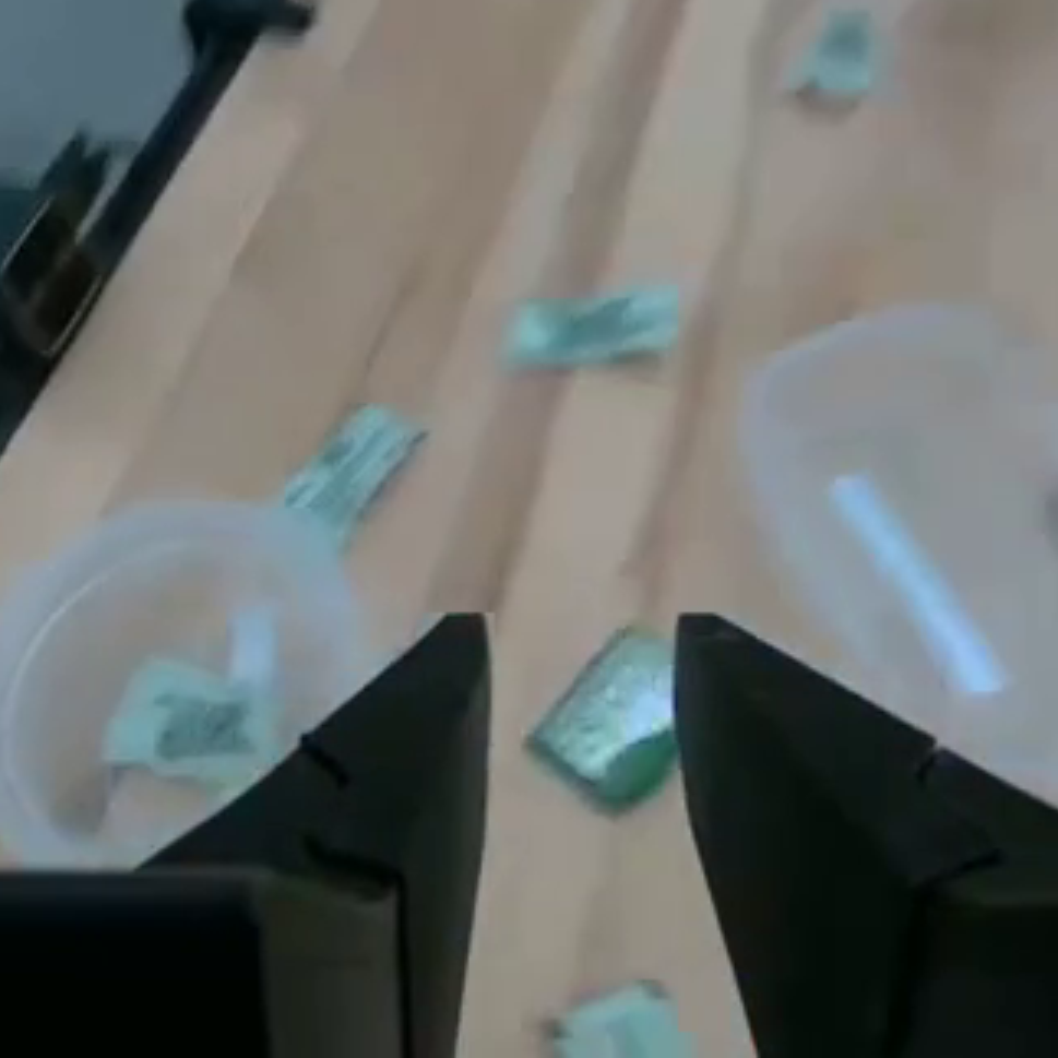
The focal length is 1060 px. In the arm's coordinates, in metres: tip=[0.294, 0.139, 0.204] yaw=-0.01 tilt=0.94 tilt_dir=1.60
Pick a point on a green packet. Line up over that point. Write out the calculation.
Green packet: pixel (604, 741)
Going straight down, the gripper lands at: (550, 972)
Gap right in the image: about 0.017 m
Gap up in the image: about 0.062 m
Image right, in the arm's axes = (cos(yaw), sin(yaw)) = (cos(-0.01), sin(-0.01)) = (1.000, -0.010)
Image up, in the arm's axes = (-sin(yaw), cos(yaw)) = (0.010, 1.000)
Move = gap right * image right + gap up * image up = 0.017 * (1.000, -0.010) + 0.062 * (0.010, 1.000) = (0.018, 0.062) m
Goal = tip + move = (0.294, 0.139) + (0.018, 0.062) = (0.312, 0.201) m
Length of the move = sqrt(0.018^2 + 0.062^2) = 0.065 m
Lined up before moving (within 0.02 m)? 0.065 >= 0.02, so no
